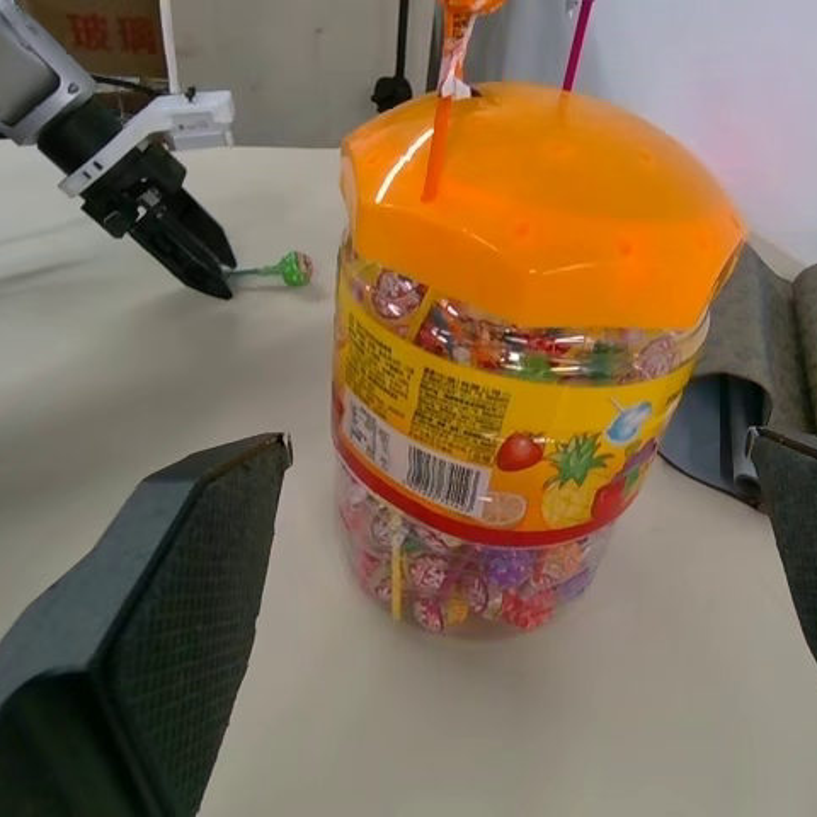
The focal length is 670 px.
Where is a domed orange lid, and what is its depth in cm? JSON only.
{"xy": [545, 182], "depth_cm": 20.6}
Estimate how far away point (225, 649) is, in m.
0.075
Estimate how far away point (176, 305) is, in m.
0.465
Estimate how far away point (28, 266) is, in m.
0.465
